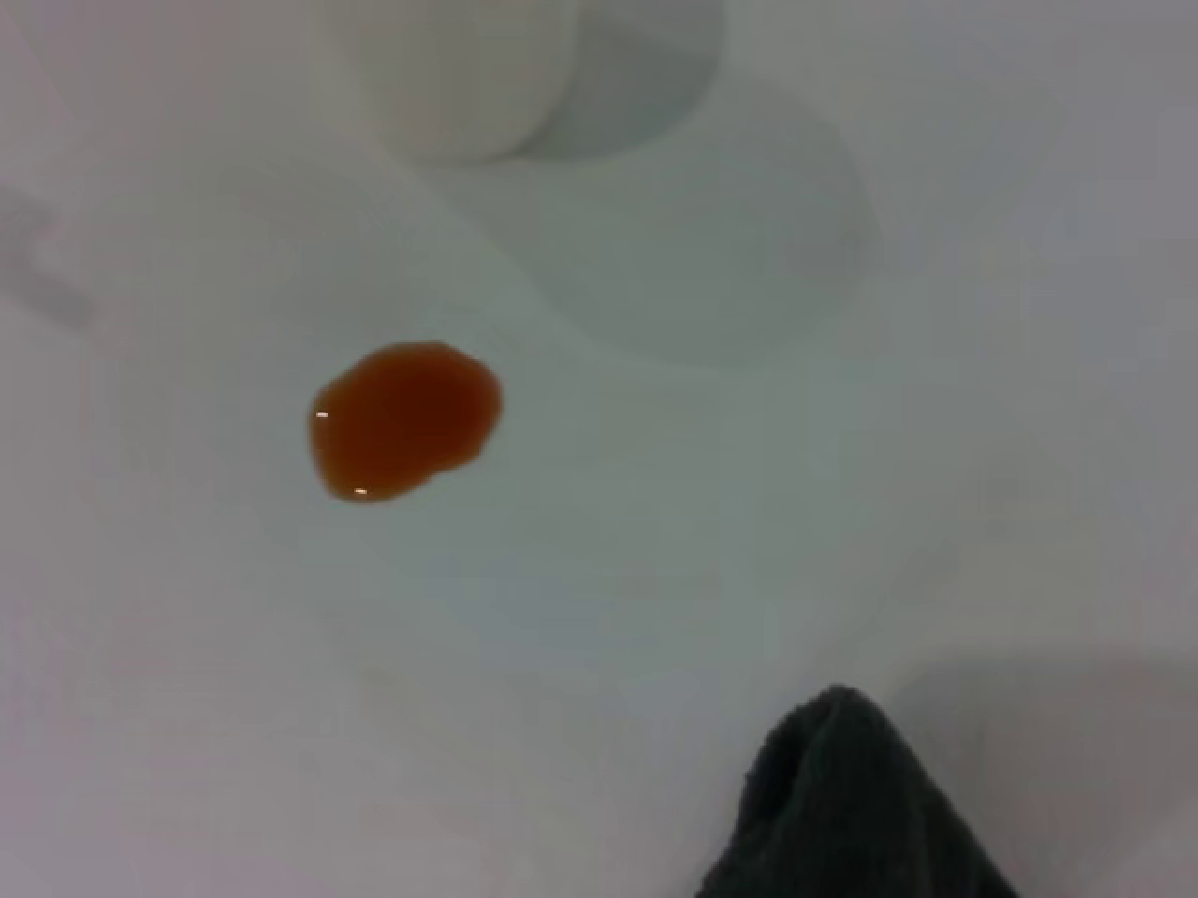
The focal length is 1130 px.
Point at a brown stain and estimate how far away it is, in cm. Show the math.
Position in the image: (409, 416)
Edge pixels: (315, 458), (490, 374)
Span in the image = sqrt((490 - 315)^2 + (458 - 374)^2) = 194 px
True span ≈ 4.0 cm
Distance from the camera = focal length * true span / span in the image = 1130 * 4.0 / 194 = 23.3 cm
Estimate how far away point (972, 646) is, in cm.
22.1
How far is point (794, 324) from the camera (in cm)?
24.2
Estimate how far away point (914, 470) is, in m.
0.232
